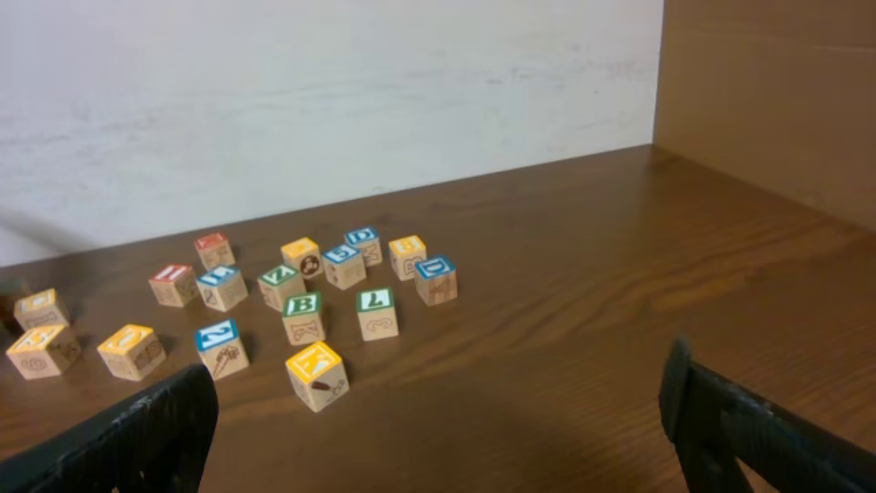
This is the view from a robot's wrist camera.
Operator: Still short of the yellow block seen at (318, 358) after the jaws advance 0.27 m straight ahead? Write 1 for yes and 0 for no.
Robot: 0
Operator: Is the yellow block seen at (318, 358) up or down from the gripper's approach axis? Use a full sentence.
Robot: In the gripper's frame, the vertical direction toward the yellow block seen at (318, 358) is down.
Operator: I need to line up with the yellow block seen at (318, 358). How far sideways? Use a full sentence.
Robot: The TCP must translate sideways to align with the yellow block seen at (318, 358), by 0.082 m to the left.
